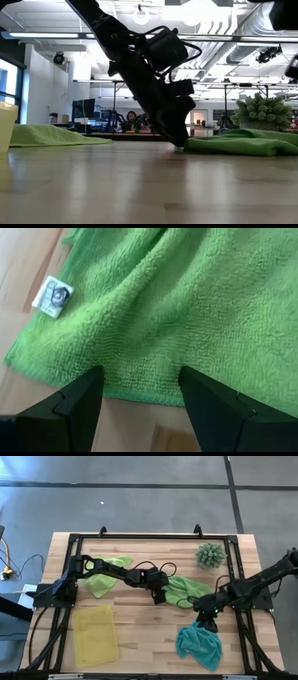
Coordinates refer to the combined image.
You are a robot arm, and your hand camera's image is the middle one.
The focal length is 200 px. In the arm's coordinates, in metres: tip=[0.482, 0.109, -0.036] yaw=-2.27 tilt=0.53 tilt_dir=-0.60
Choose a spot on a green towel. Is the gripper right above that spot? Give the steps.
Green towel: at (188, 309)
Where the gripper would land: (145, 377)
Gap right in the image ≈ 0.026 m
Gap up in the image ≈ 0.040 m
Image right, in the arm's axes = (cos(yaw), sin(yaw)) = (cos(-2.27), sin(-2.27)) = (-0.644, -0.765)
Image up, in the arm's axes = (-sin(yaw), cos(yaw)) = (0.765, -0.644)
Move = gap right · image right + gap up · image up = 0.026 · (-0.644, -0.765) + 0.040 · (0.765, -0.644) = (0.014, -0.046) m
New position = tip + move = (0.482, 0.109) + (0.014, -0.046) = (0.496, 0.063) m
Length of the move = √(0.014² + (-0.046)²) = 0.048 m
Lined up (within 0.02 m)? 0.048 ≥ 0.02, so no
